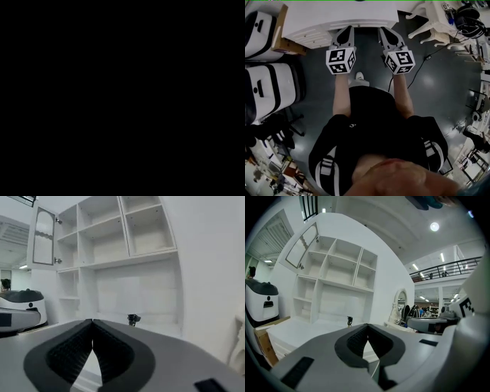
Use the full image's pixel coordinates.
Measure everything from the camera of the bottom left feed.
Judging by eye, the table lamp located at (133,319) is 631 mm from the camera.
The estimated depth of the spot at (1,211) from the camera is 752 mm.
The camera sees the spot at (53,263) at a depth of 863 mm.
The table lamp located at (133,319) and the spot at (159,326) sit about 400 mm from each other.
Taking depth into account, the spot at (1,211) and the spot at (138,217) are 2402 mm apart.
In this image, the depth of the spot at (90,312) is roughly 992 mm.
